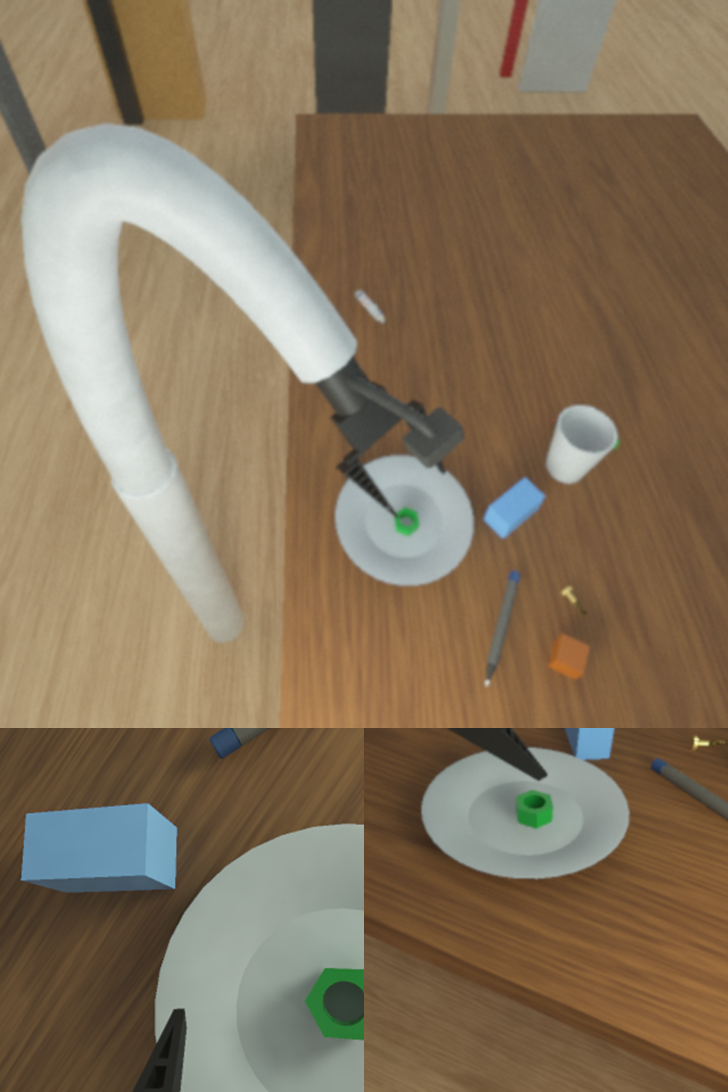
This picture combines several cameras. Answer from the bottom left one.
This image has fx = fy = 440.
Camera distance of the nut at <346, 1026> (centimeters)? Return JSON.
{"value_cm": 20}
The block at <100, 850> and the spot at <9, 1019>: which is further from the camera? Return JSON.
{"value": "spot at <9, 1019>"}
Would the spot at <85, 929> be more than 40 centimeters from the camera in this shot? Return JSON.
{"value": false}
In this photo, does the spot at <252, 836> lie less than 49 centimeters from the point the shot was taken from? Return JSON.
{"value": true}
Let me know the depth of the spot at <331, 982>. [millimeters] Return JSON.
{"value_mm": 203}
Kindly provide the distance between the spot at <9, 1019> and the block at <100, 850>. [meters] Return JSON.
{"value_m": 0.13}
